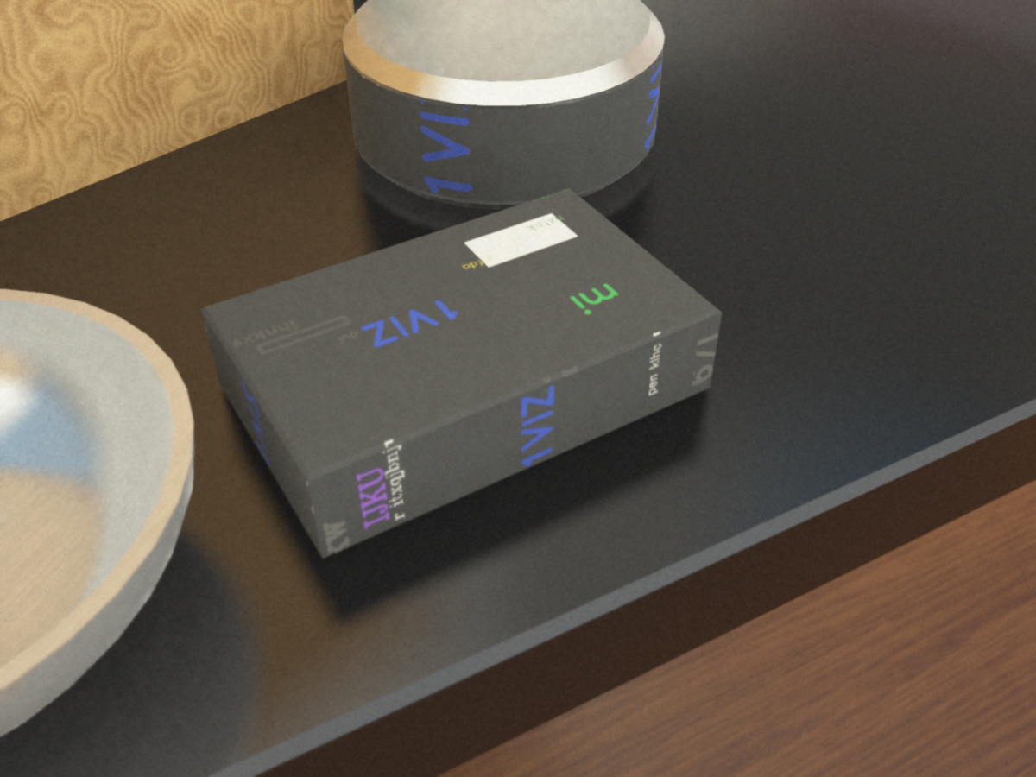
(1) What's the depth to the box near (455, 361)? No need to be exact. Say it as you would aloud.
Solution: nineteen centimetres
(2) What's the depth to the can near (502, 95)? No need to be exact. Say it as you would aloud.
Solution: twenty-four centimetres
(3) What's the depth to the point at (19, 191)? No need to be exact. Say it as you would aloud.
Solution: twenty-six centimetres
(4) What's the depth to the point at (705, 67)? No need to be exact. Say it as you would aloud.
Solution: thirty-three centimetres
